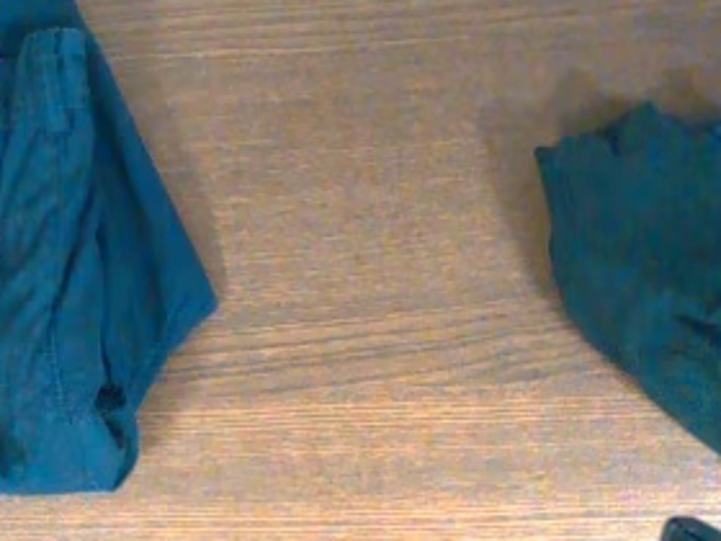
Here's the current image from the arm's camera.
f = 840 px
From where this photo was taken, how far away is point (x=652, y=313)? A rough figure will do.
38 cm

What's the depth to point (x=287, y=86)? A rough figure will do.
42 cm

Can you tell how far point (x=696, y=271) is from the camera? A rough figure will do.
38 cm

i need the depth for point (x=428, y=354)
A rough figure will do.
40 cm

In the actual world, point (x=652, y=313) is how far from point (x=32, y=11)? A rough figure will do.
33 cm

